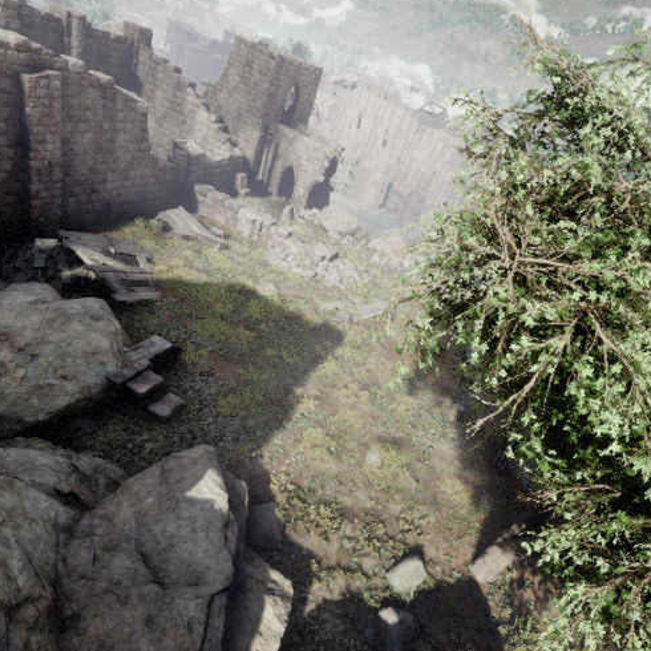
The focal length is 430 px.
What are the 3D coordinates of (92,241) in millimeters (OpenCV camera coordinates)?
(-9416, -3472, 18095)

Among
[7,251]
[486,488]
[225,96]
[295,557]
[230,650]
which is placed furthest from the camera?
[225,96]

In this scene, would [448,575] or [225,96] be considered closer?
[448,575]

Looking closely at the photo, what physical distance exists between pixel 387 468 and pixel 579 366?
9.75 metres

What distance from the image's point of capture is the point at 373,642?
29.2 feet

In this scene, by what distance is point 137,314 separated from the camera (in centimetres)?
1668

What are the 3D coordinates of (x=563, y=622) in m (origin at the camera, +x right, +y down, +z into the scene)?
(2.39, 2.96, 4.10)

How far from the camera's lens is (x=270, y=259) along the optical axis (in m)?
23.7

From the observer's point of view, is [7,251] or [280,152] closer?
[7,251]

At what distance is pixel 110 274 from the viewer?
17.0m

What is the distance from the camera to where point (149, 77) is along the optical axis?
3031cm

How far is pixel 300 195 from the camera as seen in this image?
3433 cm

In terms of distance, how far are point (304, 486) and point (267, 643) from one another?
14.6 feet

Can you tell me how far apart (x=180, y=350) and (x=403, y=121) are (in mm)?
55539

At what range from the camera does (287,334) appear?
18.0 metres

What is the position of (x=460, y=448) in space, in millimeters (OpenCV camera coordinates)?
(4760, 4276, 14591)

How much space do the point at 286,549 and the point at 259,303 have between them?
11.1 metres

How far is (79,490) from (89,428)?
296 cm

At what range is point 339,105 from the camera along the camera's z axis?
75228 mm

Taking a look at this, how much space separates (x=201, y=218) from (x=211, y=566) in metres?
22.1

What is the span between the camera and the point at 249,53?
31567 mm

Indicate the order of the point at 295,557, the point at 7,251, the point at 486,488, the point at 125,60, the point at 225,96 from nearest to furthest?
the point at 295,557
the point at 486,488
the point at 7,251
the point at 125,60
the point at 225,96

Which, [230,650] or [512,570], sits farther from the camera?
[512,570]
